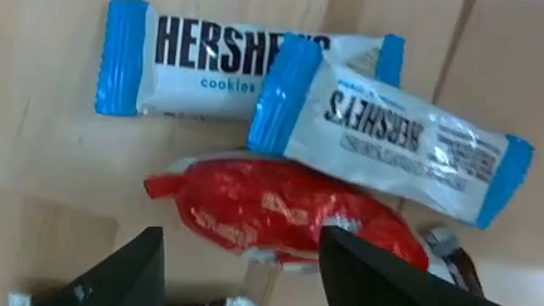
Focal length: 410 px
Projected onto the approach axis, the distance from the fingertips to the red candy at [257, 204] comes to 0.5 centimeters.
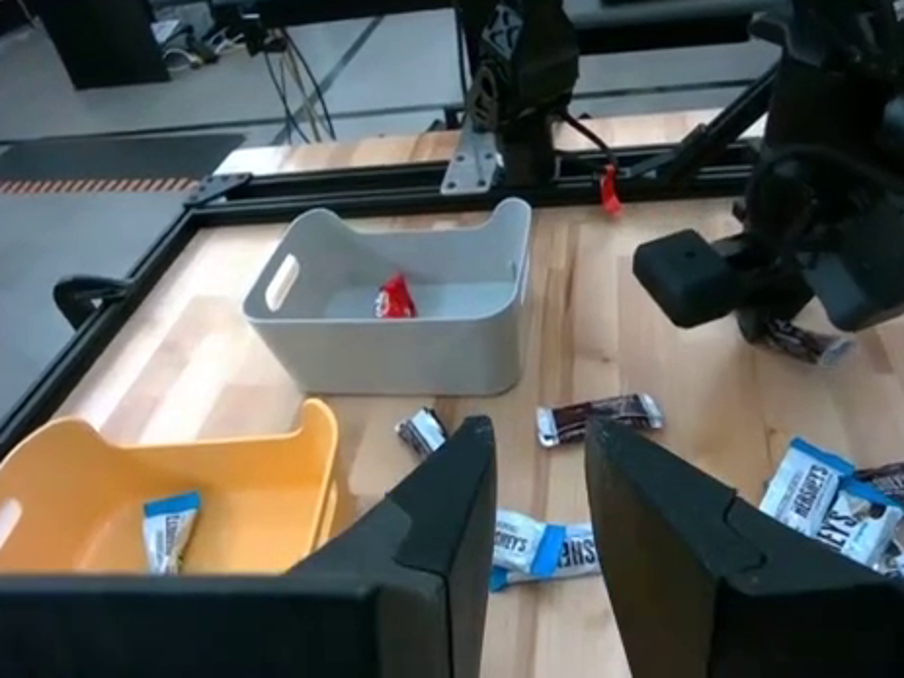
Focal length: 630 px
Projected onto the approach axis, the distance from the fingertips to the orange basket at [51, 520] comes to 22.0 centimeters.
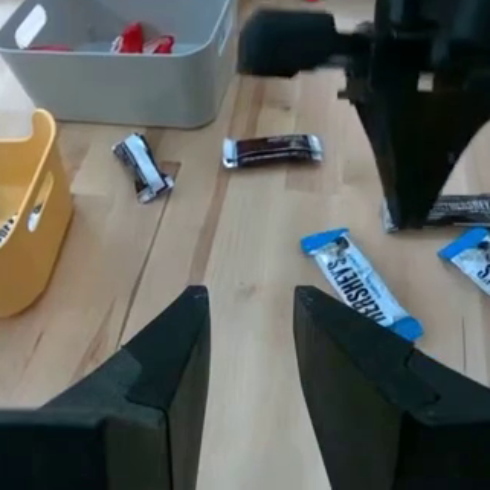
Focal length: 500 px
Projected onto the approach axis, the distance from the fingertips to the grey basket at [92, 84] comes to 33.2 centimeters.
